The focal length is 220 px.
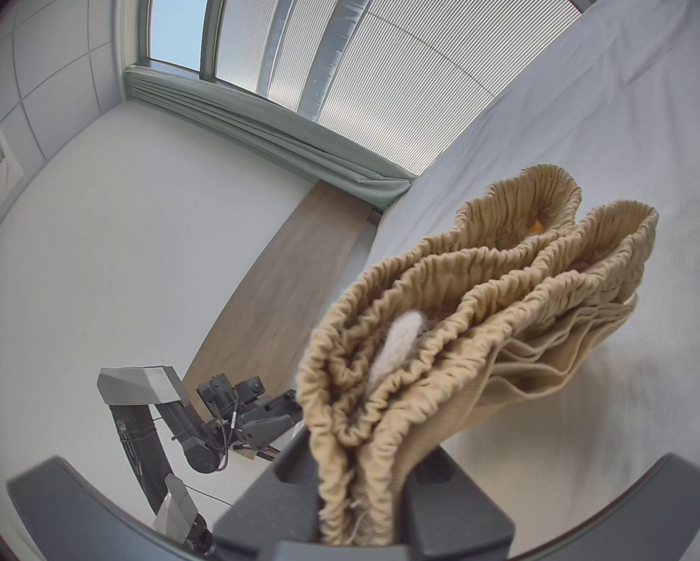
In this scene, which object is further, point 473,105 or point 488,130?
point 473,105

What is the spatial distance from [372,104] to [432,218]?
0.798 m

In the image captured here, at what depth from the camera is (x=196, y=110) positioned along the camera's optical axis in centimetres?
112.3

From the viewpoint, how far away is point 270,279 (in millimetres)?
1025

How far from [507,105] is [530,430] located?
35.58 inches

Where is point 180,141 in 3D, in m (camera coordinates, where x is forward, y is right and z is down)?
(1.166, -1.180, -0.953)

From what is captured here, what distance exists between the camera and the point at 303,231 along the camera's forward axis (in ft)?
3.897

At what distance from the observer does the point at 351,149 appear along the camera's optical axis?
1.139 metres

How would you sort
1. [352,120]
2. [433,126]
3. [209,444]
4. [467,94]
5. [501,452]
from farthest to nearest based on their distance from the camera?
[352,120] → [433,126] → [467,94] → [209,444] → [501,452]

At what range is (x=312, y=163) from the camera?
1.221 m

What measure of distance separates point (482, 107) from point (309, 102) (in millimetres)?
918

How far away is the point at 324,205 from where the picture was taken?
1.308m

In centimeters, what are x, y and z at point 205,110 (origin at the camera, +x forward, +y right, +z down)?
(109.9, -96.3, -111.2)

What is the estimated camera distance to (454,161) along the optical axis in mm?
732

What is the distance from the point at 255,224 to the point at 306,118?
0.658 metres

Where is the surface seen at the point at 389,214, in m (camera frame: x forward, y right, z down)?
(1.229, 0.224, -0.375)

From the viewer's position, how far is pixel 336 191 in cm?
138.5

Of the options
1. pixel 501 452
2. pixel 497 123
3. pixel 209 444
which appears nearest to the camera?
pixel 501 452

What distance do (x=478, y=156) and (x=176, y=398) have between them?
914 millimetres

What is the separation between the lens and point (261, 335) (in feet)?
2.981

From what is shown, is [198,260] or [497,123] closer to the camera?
[497,123]

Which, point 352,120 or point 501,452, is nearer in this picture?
point 501,452

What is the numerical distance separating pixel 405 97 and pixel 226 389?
4.249 ft
